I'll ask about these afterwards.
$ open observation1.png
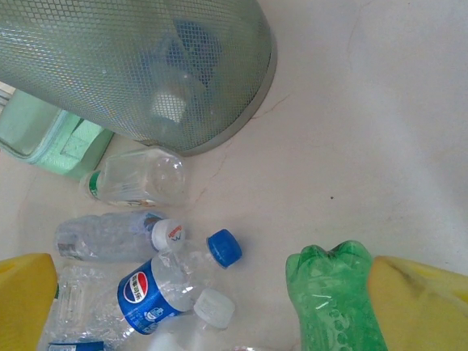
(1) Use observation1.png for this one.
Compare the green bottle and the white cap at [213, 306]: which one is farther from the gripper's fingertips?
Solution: The white cap
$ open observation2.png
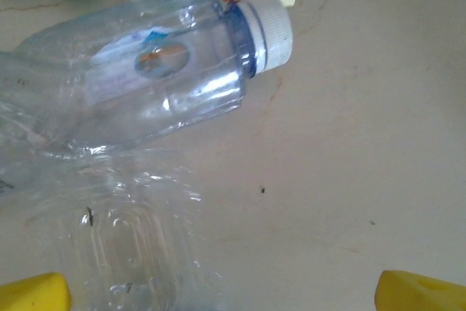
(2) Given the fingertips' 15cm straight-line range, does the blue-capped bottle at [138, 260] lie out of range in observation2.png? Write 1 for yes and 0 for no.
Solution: 0
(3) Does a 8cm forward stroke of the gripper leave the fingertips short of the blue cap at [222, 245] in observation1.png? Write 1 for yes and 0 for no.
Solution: 1
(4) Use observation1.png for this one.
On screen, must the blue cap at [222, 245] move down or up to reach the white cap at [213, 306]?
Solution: Down
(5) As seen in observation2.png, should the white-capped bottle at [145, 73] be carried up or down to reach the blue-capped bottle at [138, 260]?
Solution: Down
